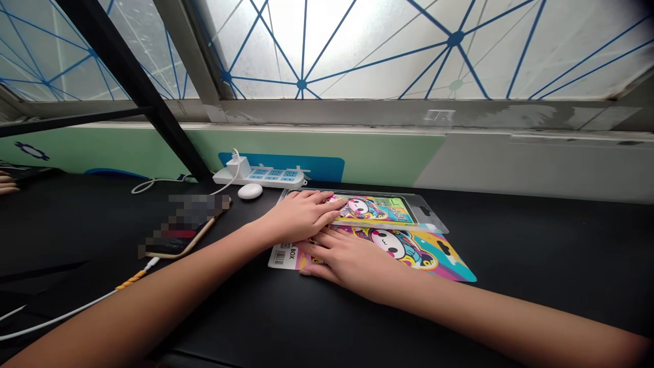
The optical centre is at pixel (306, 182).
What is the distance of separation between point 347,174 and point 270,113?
28.7 cm

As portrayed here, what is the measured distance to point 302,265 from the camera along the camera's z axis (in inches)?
9.53

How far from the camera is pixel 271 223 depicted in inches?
8.93

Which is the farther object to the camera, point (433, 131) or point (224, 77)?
point (224, 77)

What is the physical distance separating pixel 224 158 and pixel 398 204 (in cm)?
45.5

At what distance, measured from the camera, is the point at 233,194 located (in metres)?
0.382

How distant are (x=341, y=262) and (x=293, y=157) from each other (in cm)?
32.3

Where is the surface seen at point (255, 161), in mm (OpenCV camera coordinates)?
(-141, -77, 449)

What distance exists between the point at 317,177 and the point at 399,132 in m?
0.234

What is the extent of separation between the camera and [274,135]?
39.3cm

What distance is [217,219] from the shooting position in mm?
327

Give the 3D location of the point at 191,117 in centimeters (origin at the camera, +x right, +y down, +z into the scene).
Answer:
(-34.6, -26.0, 49.0)

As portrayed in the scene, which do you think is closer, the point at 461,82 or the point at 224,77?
the point at 461,82

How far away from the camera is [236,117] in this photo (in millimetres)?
422

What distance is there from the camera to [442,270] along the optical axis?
0.751 feet

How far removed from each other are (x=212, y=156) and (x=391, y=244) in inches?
19.79

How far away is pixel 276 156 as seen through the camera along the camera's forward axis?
43.1 cm

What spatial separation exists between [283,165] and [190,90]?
1.202ft

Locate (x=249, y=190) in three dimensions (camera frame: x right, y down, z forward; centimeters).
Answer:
(-13.1, 2.6, 37.5)

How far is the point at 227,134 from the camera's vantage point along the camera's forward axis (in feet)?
1.282
